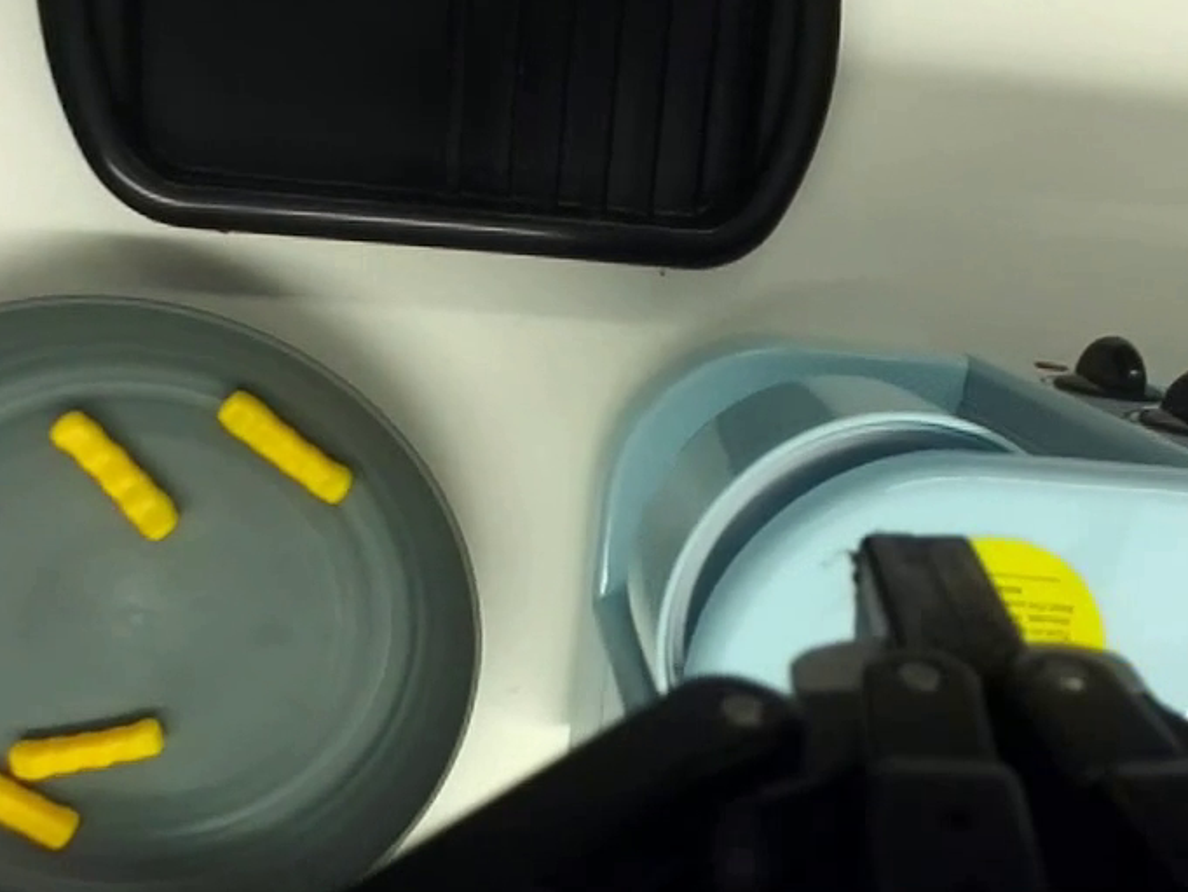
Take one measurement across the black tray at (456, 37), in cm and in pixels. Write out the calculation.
True size ~ 26.0 cm
Edges: (47, 46), (836, 46)
Size in pixels = 836 - 47 = 789 px
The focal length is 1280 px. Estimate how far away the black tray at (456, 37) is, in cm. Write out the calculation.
Depth = focal length * true size / size in pixels = 1280 * 26.0 / 789 = 42.2 cm
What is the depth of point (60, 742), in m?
0.481
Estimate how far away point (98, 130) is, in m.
0.415
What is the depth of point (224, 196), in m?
0.426
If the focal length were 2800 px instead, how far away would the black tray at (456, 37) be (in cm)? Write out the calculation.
Depth = focal length * true size / size in pixels = 2800 * 26.0 / 789 = 92.3 cm
